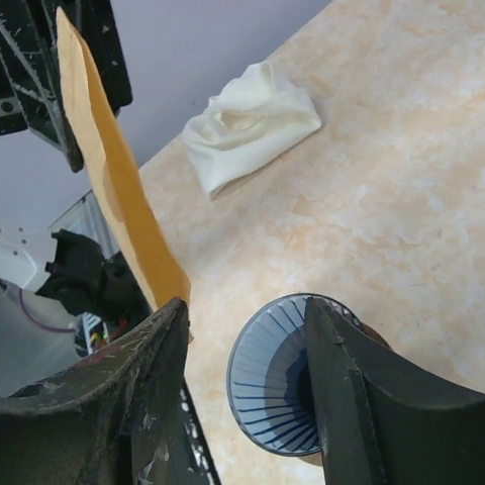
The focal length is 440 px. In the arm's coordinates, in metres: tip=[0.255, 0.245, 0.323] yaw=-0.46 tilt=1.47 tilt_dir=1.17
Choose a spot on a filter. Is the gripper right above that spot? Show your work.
Filter: at (270, 394)
Spot straight below the gripper: (421, 443)
Error right in the picture ≈ -0.057 m
Error up in the picture ≈ 0.006 m
Picture right, in the arm's axes = (cos(yaw), sin(yaw)) = (cos(-0.46), sin(-0.46)) = (0.896, -0.444)
Picture up, in the arm's axes = (-sin(yaw), cos(yaw)) = (0.444, 0.896)
Move = error right · picture right + error up · picture up = -0.057 · (0.896, -0.444) + 0.006 · (0.444, 0.896) = (-0.048, 0.031) m
Target = tip + move = (0.255, 0.245) + (-0.048, 0.031) = (0.207, 0.276) m
Distance to move = √((-0.048)² + 0.031²) = 0.057 m
Lined up (within 0.02 m)? 0.057 ≥ 0.02, so no
